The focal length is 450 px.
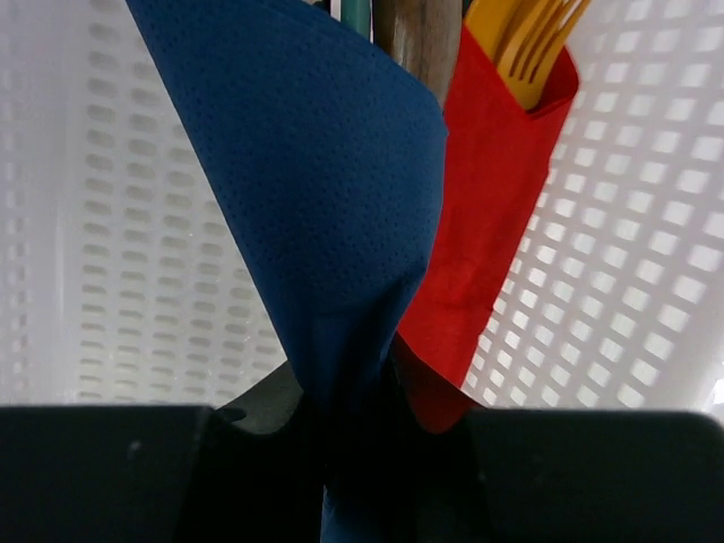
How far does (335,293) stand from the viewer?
0.276 feet

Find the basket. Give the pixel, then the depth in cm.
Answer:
[102, 226], 18.7 cm

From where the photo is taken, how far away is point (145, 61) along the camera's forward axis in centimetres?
16.7

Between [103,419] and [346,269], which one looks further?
[346,269]

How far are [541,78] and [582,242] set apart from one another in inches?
2.67

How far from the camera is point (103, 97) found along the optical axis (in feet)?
0.557

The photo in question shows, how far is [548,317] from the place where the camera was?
0.610ft

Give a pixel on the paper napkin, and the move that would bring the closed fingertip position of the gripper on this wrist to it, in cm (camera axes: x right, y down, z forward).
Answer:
(328, 204), offset (-0.3, -3.0, -7.2)

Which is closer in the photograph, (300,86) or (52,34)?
(300,86)

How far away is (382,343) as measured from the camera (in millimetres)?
93

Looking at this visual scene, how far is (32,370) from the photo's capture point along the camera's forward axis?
0.205 metres

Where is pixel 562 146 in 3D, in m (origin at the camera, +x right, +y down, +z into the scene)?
(0.081, -0.052, 0.179)

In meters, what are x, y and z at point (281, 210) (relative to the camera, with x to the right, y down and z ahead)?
(-0.014, -0.011, 0.076)

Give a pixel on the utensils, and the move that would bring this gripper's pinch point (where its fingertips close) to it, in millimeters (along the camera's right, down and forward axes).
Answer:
[420,33], offset (14, -63, -67)

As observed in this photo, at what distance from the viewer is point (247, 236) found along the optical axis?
0.079 meters

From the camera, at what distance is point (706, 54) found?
0.455ft

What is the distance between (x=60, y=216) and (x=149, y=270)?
0.134 feet

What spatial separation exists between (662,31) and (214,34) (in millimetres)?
156

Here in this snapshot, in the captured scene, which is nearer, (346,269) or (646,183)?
(346,269)

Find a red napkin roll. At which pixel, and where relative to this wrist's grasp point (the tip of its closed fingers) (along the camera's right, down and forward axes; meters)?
(487, 204), offset (0.054, -0.047, 0.031)

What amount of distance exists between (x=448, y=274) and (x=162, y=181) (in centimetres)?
12.7
